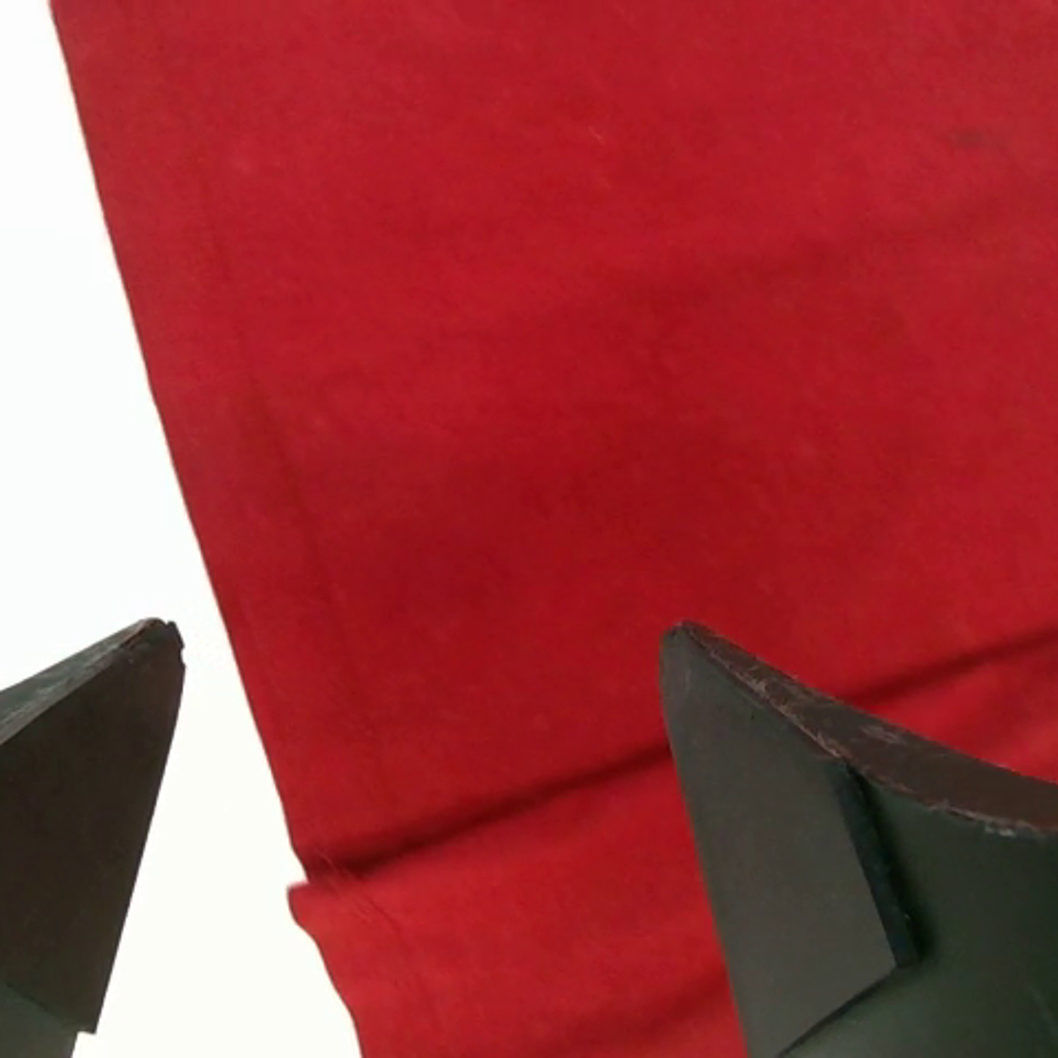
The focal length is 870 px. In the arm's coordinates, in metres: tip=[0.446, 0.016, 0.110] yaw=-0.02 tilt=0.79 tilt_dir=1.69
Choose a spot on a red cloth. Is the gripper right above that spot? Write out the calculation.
Red cloth: pixel (576, 325)
Going straight down, the gripper lands at: (478, 563)
Gap right in the picture ≈ 0.026 m
Gap up in the picture ≈ 0.064 m
Picture right, in the arm's axes = (cos(yaw), sin(yaw)) = (cos(-0.02), sin(-0.02)) = (1.000, -0.020)
Picture up, in the arm's axes = (-sin(yaw), cos(yaw)) = (0.020, 1.000)
Move = gap right · picture right + gap up · picture up = 0.026 · (1.000, -0.020) + 0.064 · (0.020, 1.000) = (0.027, 0.063) m
Goal = tip + move = (0.446, 0.016) + (0.027, 0.063) = (0.473, 0.079) m
Length of the move = √(0.027² + 0.063²) = 0.069 m
Lined up (within 0.02 m)? 0.069 ≥ 0.02, so no
